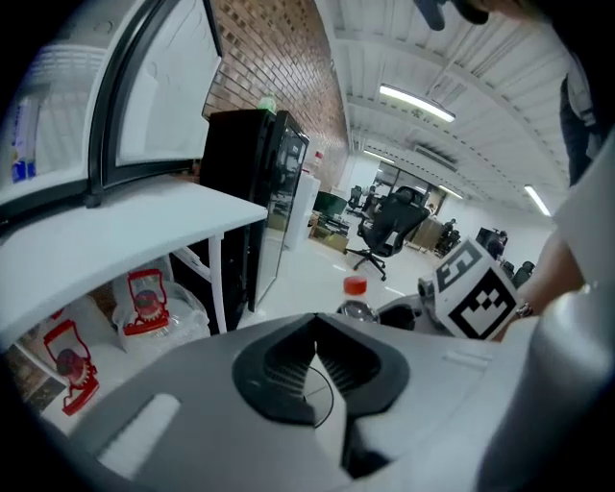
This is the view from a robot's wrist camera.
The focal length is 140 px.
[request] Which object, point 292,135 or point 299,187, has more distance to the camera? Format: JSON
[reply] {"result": "point 299,187"}
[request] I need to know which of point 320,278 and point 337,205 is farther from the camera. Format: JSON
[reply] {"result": "point 337,205"}
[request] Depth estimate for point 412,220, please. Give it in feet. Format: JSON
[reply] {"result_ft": 4.2}
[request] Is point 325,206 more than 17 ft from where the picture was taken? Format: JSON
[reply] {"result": false}
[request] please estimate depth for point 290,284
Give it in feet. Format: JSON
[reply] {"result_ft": 3.8}
